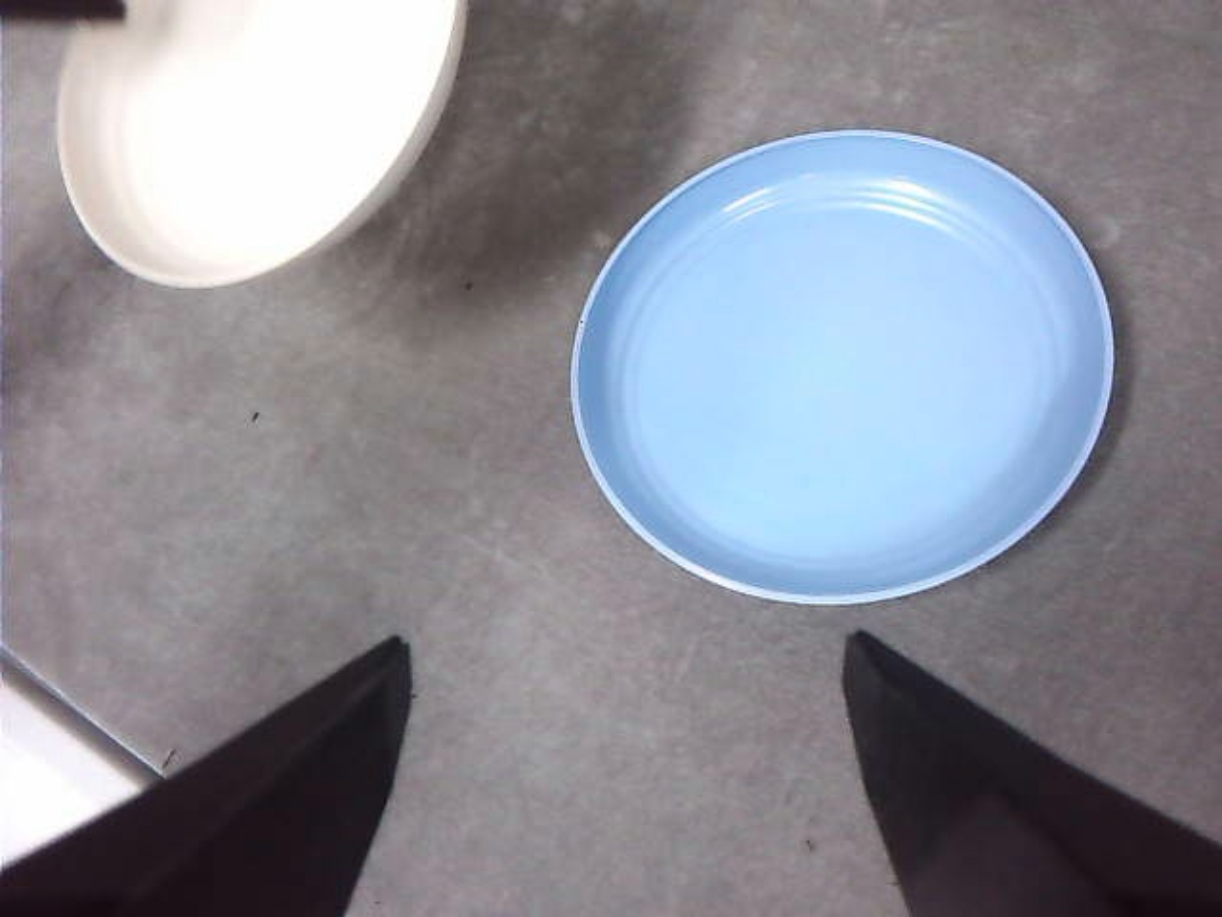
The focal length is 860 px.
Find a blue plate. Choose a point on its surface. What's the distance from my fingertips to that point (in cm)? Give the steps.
Where the fingertips would meet: at (633, 662), depth ≈ 12.3 cm
Blue plate: at (842, 352), depth ≈ 34.7 cm
Forward = object depth − fingertip depth = 34.7 − 12.3 = 22.4 cm
Right of the fingertips ≈ 8.6 cm
Down from the fingertips ≈ -7.1 cm
Total distance = √(forward² + right² + down²) = √(22.4² + 8.6² + (-7.1)²) = 25.0 cm
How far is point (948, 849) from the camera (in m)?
0.09
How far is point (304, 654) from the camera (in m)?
0.37
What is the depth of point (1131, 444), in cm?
31.1
